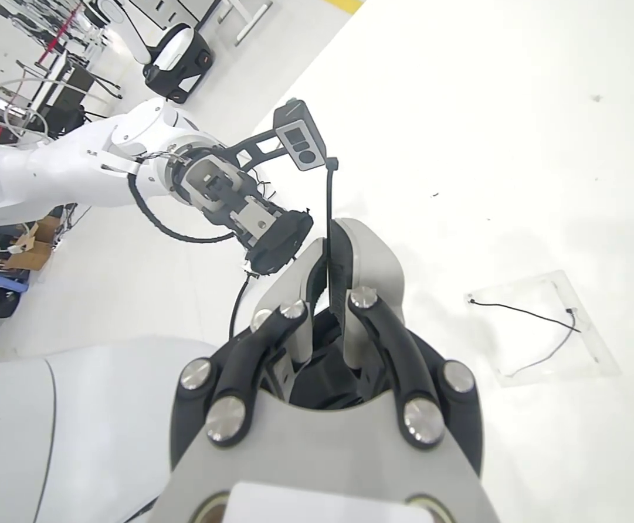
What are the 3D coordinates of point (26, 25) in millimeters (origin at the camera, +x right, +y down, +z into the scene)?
(-4100, -3352, 3500)

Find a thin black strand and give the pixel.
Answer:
(237, 306)

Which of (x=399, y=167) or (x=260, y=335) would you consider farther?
(x=399, y=167)

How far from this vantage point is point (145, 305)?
2043 millimetres

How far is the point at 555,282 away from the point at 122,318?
8.633 feet

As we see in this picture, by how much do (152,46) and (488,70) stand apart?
3365mm

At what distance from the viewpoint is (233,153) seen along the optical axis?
286 millimetres

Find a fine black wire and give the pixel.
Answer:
(527,312)

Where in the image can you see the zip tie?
(329, 209)

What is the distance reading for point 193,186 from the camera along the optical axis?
0.224 metres

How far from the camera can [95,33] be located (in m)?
3.578

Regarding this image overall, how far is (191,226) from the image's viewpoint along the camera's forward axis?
1952 millimetres

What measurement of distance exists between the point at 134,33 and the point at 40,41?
312.7cm

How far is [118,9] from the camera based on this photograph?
6.343 feet

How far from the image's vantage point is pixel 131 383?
1.074ft

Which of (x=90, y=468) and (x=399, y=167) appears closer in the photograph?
(x=90, y=468)

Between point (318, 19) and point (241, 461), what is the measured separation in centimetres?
235.5

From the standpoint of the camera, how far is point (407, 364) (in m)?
0.070

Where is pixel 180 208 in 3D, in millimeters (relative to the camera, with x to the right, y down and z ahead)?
(-1092, -442, 2111)
